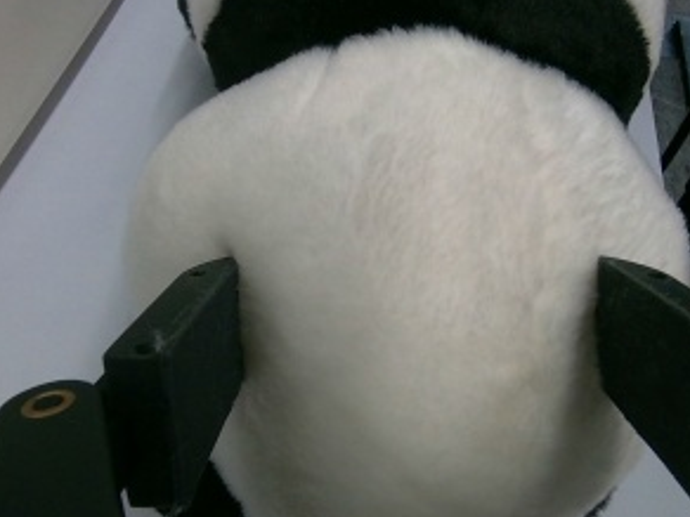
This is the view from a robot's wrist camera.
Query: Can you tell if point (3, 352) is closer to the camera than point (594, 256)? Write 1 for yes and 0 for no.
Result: 0
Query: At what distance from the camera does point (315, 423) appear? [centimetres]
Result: 9.7
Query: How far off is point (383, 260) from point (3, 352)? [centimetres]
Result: 16.1
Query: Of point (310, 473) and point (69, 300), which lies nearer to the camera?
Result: point (310, 473)
